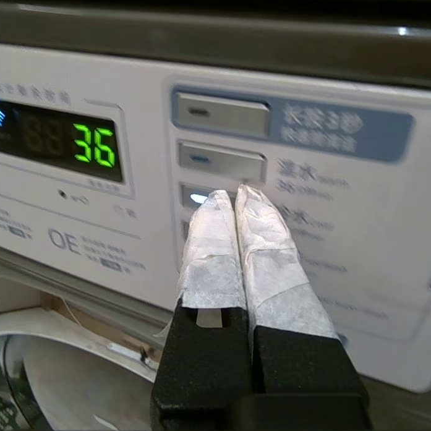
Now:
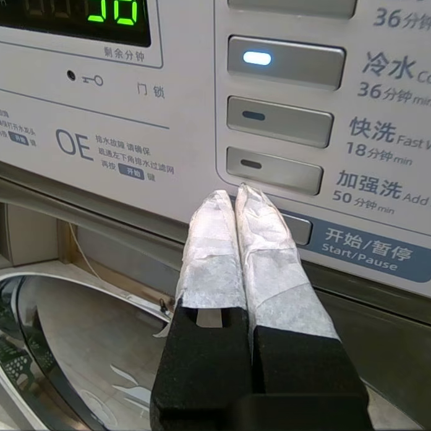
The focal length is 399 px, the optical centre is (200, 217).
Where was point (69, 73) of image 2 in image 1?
[61, 192]
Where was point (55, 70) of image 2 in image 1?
[49, 189]
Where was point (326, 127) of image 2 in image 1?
hidden
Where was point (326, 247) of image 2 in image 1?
hidden
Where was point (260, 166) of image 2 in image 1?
hidden
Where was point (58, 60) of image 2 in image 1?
[52, 183]
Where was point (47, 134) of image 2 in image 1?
[42, 231]
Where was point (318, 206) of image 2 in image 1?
hidden
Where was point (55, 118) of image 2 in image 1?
[48, 221]
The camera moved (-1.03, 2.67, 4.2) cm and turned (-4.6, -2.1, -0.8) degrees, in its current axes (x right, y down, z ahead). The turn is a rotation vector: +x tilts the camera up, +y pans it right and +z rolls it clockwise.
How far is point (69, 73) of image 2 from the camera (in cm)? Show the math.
In image 1: (61, 192)
Lens distortion: small
Without the rotation = (61, 192) rotated by (4.6, 2.1, 0.8) degrees = (77, 158)
Shift in y = 158 - 73 = 85 px
Pixels from centre = 158 - 217 = -59 px
Depth = (focal length * move down - pixels from centre * move ahead) / shift = (399 * 2.67 - (-59) * 4.2) / 85 = (1065.33 - (-247.8)) / 85 = 1313.13 / 85 = 15.4 cm
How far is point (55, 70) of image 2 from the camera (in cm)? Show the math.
In image 1: (49, 189)
Lens distortion: small
Without the rotation = (49, 189) rotated by (4.6, 2.1, 0.8) degrees = (65, 155)
Shift in y = 155 - 70 = 85 px
Pixels from centre = 155 - 217 = -62 px
Depth = (focal length * move down - pixels from centre * move ahead) / shift = (399 * 2.67 - (-62) * 4.2) / 85 = (1065.33 - (-260.4)) / 85 = 1325.73 / 85 = 15.6 cm
